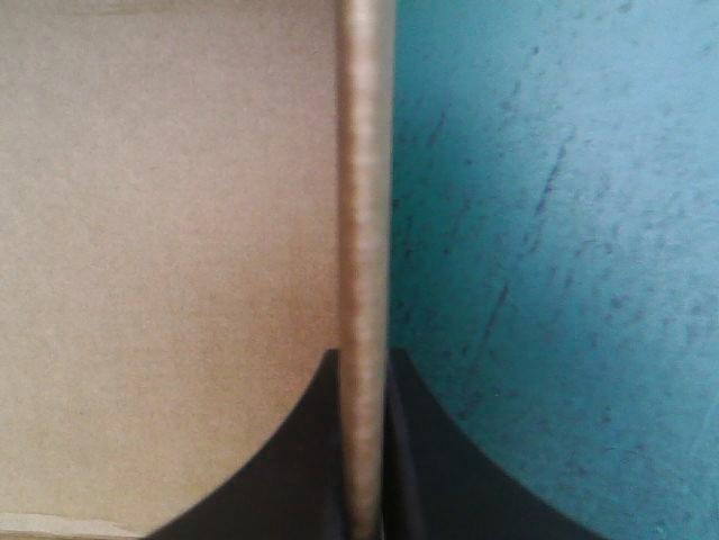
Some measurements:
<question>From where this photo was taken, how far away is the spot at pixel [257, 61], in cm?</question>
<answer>Approx. 15.3 centimetres.</answer>
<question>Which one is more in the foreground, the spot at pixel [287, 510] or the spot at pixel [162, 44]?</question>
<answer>The spot at pixel [287, 510].</answer>
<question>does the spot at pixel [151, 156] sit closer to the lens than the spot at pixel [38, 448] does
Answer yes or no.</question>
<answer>Yes.</answer>
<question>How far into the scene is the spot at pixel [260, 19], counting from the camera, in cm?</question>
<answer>Approx. 15.2 centimetres.</answer>
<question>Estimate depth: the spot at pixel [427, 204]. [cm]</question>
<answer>Approx. 21.8 centimetres.</answer>
